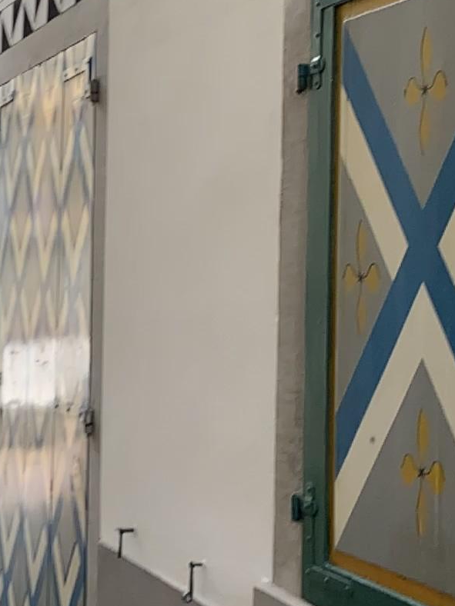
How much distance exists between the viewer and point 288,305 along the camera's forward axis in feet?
10.2

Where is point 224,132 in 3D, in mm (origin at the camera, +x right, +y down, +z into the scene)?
(-7, -483, 3464)

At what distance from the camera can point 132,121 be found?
13.4 ft

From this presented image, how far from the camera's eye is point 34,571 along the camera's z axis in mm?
4875

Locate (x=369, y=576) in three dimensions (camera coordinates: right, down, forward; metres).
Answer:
(0.31, 0.60, 2.77)

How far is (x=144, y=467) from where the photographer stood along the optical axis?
3969 millimetres

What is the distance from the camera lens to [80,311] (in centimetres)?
455

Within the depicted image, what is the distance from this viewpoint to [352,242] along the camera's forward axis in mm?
2860

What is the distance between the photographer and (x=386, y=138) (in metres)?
2.71

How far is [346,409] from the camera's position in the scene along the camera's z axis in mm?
2867

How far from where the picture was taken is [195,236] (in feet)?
11.9
